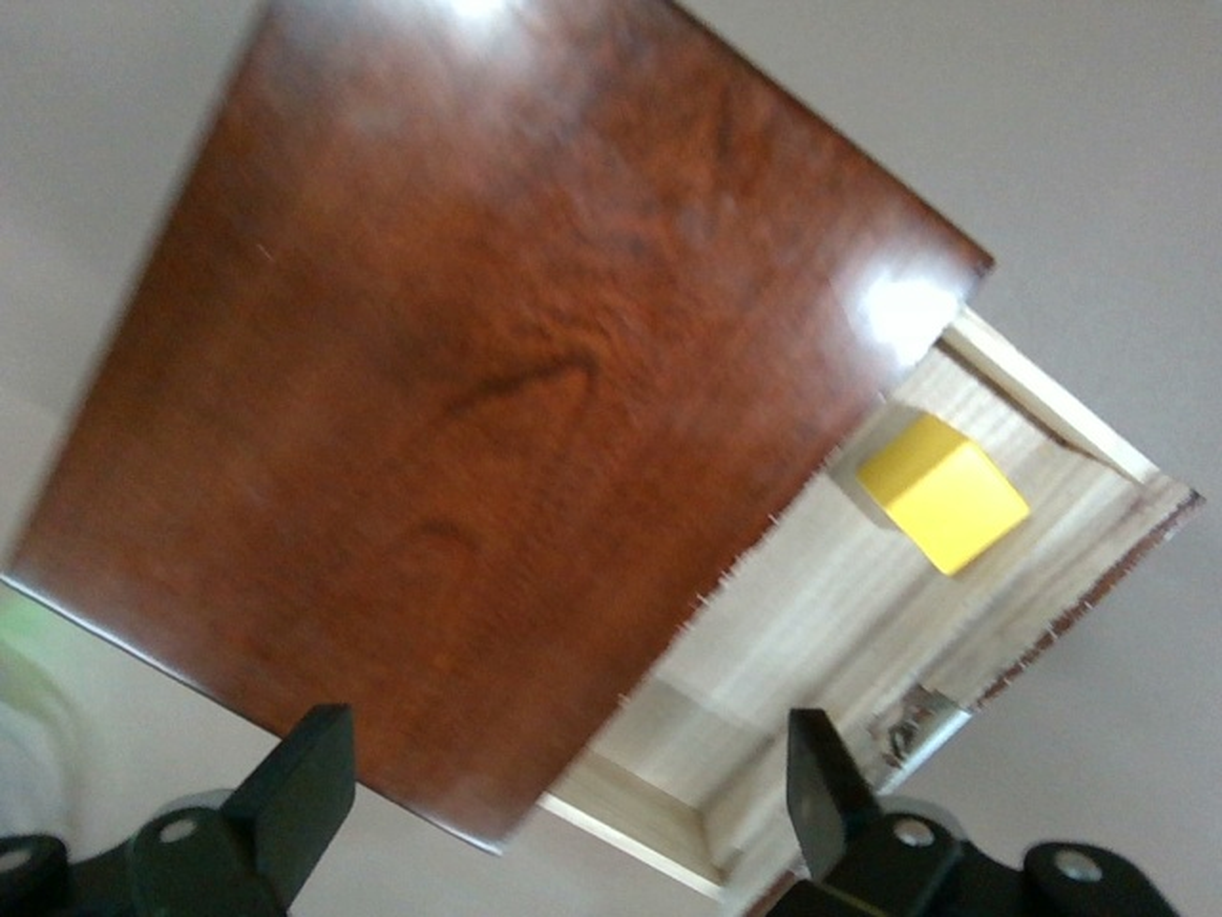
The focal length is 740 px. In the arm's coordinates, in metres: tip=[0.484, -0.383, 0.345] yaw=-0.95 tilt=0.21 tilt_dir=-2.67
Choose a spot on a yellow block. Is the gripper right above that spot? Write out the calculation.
Yellow block: pixel (930, 478)
Where the gripper would land: (601, 520)
Error right in the picture ≈ 0.147 m
Error up in the picture ≈ 0.004 m
Picture right, in the arm's axes = (cos(yaw), sin(yaw)) = (cos(-0.95), sin(-0.95)) = (0.582, -0.813)
Picture up, in the arm's axes = (-sin(yaw), cos(yaw)) = (0.813, 0.582)
Move = error right · picture right + error up · picture up = 0.147 · (0.582, -0.813) + 0.004 · (0.813, 0.582) = (0.089, -0.117) m
Target = tip + move = (0.484, -0.383) + (0.089, -0.117) = (0.573, -0.500) m
Distance to move = √(0.089² + (-0.117)²) = 0.147 m
Lined up (within 0.02 m)? 0.147 ≥ 0.02, so no
